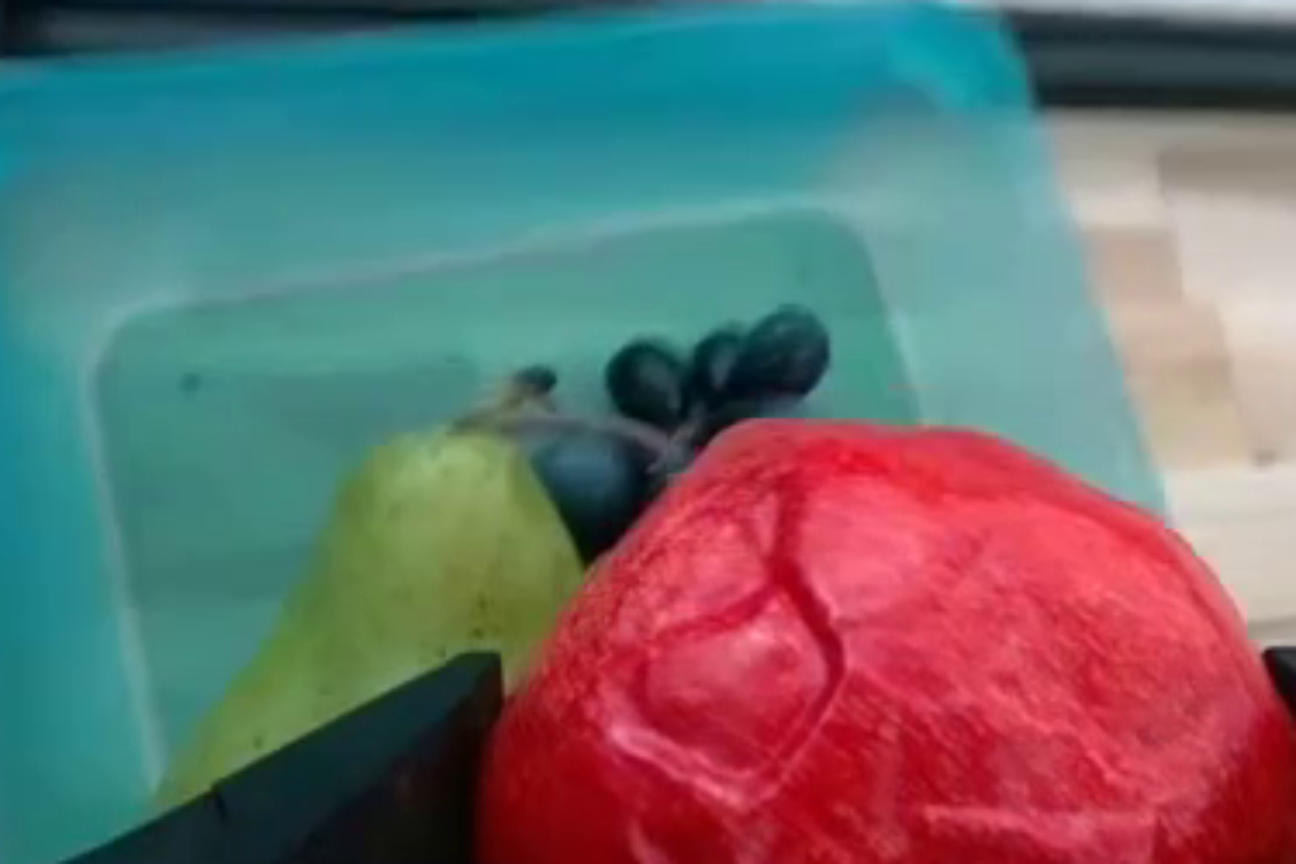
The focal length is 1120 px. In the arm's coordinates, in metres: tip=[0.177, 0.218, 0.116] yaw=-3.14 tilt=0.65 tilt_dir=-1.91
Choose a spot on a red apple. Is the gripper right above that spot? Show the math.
Red apple: pixel (900, 779)
Spot straight below the gripper: (891, 693)
Offset right in the picture ≈ -0.010 m
Offset up in the picture ≈ -0.008 m
Picture right, in the arm's axes = (cos(yaw), sin(yaw)) = (cos(-3.14), sin(-3.14)) = (-1.000, -0.002)
Picture up, in the arm's axes = (-sin(yaw), cos(yaw)) = (0.002, -1.000)
Move = offset right · picture right + offset up · picture up = -0.010 · (-1.000, -0.002) + (-0.008) · (0.002, -1.000) = (0.010, 0.008) m
Target = tip + move = (0.177, 0.218) + (0.010, 0.008) = (0.187, 0.226) m
Length of the move = √(0.010² + 0.008²) = 0.013 m
Lined up (within 0.02 m)? 0.013 < 0.02, so yes
